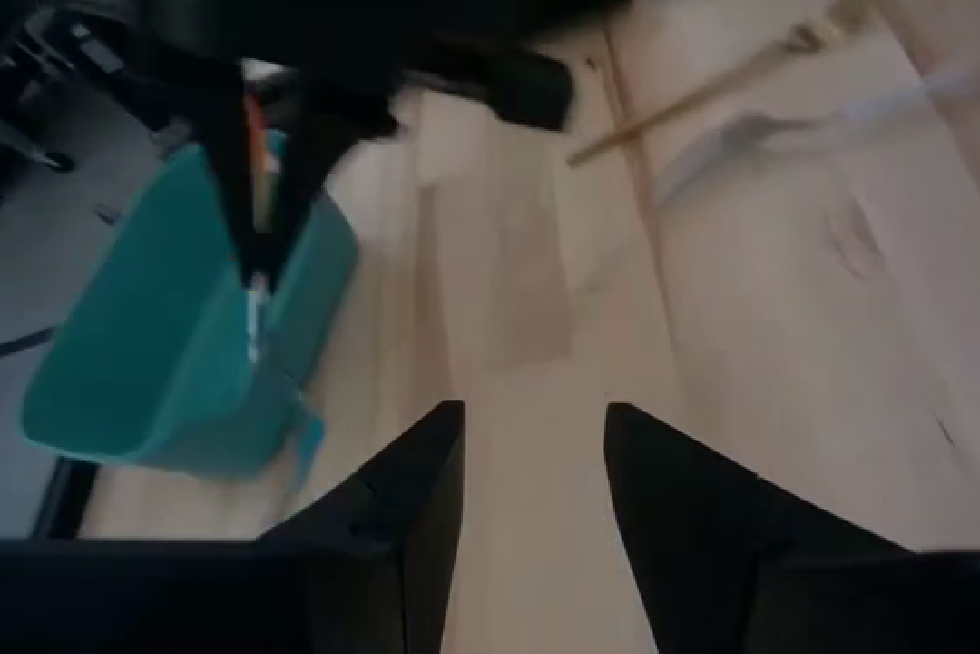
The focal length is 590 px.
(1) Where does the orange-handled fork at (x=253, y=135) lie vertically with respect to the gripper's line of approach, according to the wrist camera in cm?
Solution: 5.1 cm up
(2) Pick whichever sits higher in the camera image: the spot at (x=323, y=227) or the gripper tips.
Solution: the spot at (x=323, y=227)
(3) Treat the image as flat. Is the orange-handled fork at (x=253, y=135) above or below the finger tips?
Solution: above
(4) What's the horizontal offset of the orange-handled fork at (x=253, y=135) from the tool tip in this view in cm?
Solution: 8.1 cm left
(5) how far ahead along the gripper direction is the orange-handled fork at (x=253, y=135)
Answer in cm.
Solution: 8.5 cm
